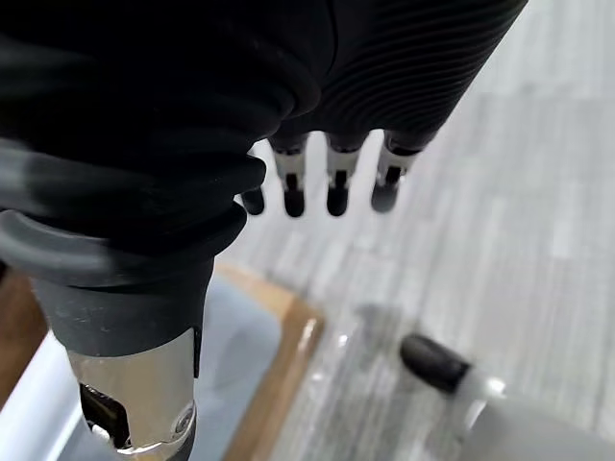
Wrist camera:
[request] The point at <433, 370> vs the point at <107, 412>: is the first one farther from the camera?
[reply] Yes.
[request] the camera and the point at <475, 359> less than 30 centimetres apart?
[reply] No.
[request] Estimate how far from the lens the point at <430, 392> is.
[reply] 50 centimetres.
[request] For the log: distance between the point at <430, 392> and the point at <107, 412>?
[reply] 55 centimetres.
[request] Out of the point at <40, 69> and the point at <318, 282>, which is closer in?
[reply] The point at <40, 69>.
